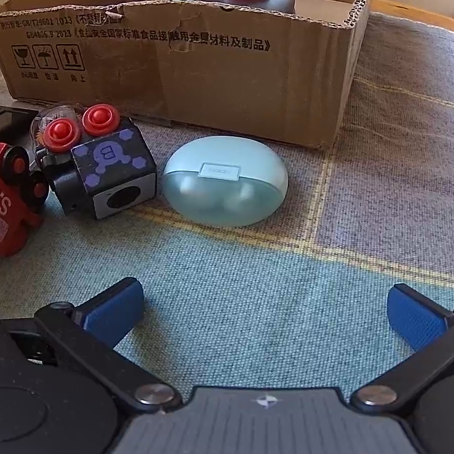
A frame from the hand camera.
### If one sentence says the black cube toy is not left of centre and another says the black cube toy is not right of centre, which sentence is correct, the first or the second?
the second

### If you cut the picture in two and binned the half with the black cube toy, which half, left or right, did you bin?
left

